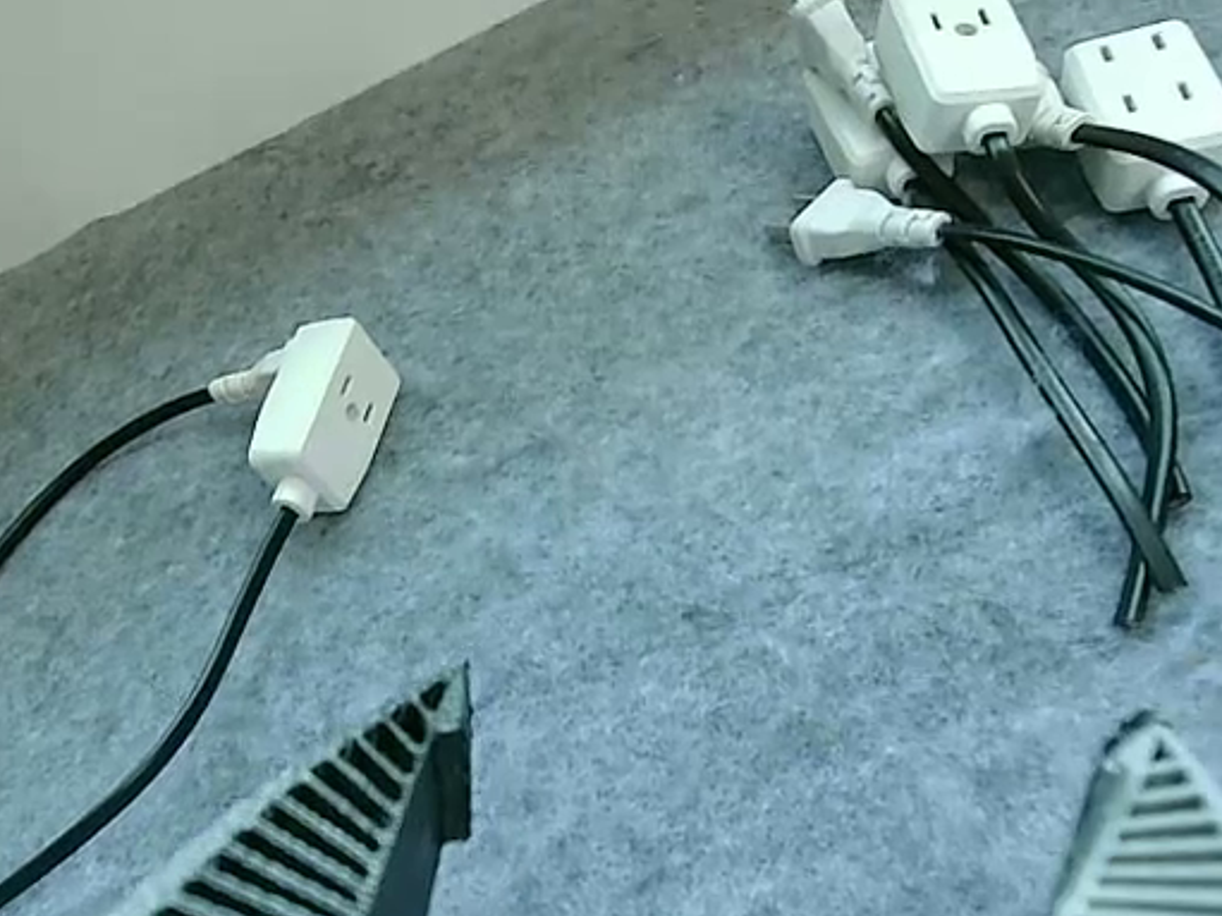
Question: Give the depth of the loose plug relative to the camera. (Unit: centimeters) Return JSON.
Answer: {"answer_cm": 31.8}

Question: The loose plug: how wide (centimeters)? Return JSON.
Answer: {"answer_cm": 1.9}

Question: how long the loose plug is (centimeters)? Return JSON.
Answer: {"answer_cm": 4.0}

